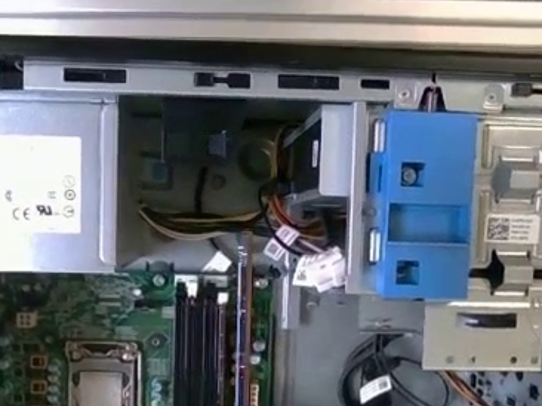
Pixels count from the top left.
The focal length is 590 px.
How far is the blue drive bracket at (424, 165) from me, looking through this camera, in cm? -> about 25.5 cm
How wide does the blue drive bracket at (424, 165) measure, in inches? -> about 1.8 in
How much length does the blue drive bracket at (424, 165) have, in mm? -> about 81 mm
